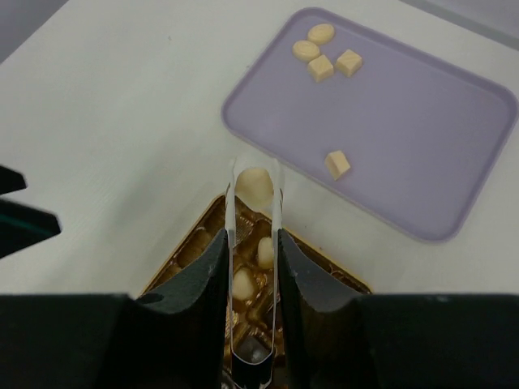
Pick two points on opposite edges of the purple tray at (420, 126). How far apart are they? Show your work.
Actual size: about 31.0 cm
Edge pixels: (259, 57), (486, 176)
Size in pixels = sqrt((486 - 259)^2 + (176 - 57)^2) = 256 px
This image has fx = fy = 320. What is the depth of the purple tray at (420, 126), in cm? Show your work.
Depth = focal length * actual size / size in pixels = 320 * 31.0 / 256 = 38.8 cm
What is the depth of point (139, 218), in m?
0.378
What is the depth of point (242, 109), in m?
0.408
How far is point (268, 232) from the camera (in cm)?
33.1
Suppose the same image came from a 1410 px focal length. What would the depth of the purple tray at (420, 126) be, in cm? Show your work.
Depth = focal length * actual size / size in pixels = 1410 * 31.0 / 256 = 170.7 cm
